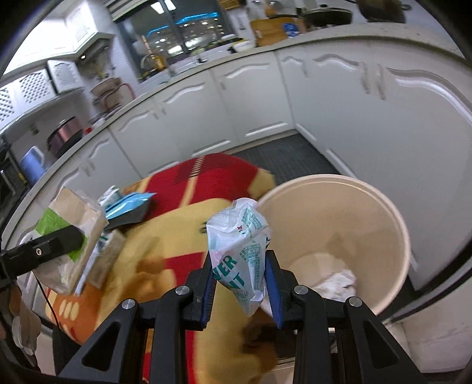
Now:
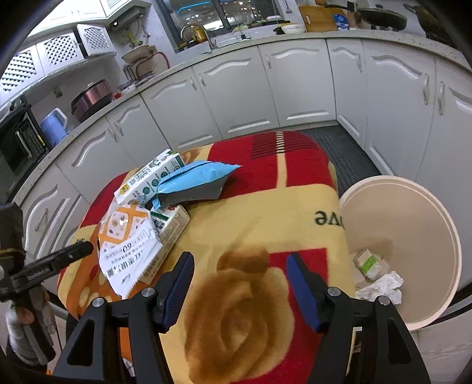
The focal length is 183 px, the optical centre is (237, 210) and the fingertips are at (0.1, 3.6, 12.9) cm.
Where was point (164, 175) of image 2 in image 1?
[109, 207]
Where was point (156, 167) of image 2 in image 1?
[103, 201]
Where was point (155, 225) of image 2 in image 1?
[99, 244]
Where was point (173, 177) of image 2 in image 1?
[111, 208]
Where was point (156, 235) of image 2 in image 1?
[99, 252]
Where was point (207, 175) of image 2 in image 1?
[129, 205]
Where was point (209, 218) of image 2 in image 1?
[135, 236]
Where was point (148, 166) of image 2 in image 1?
[98, 200]
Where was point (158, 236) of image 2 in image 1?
[101, 252]
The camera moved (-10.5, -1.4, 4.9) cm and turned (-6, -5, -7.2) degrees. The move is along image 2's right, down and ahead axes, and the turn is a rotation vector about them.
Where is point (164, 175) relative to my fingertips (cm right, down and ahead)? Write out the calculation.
Match in image 1: (109, 207)
Lens distortion: too large to triangulate
Depth by eye ≈ 24.5 cm
Right of the camera ≈ -10.5 cm
Down from the camera ≈ -5.0 cm
From the fingertips = (right, down, depth) − fingertips = (-10.5, -5.0, 24.5) − (0.1, 3.6, 12.9) = (-10.6, -8.6, 11.6) cm
Between the fingers? no
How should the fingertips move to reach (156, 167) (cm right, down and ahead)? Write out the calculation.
Match in image 1: (103, 201)
Lens distortion: too large to triangulate
Depth by eye ≈ 24.0 cm
Right of the camera ≈ -11.8 cm
Down from the camera ≈ -6.2 cm
From the fingertips = (right, down, depth) − fingertips = (-11.8, -6.2, 24.0) − (0.1, 3.6, 12.9) = (-11.9, -9.8, 11.1) cm
Between the fingers? no
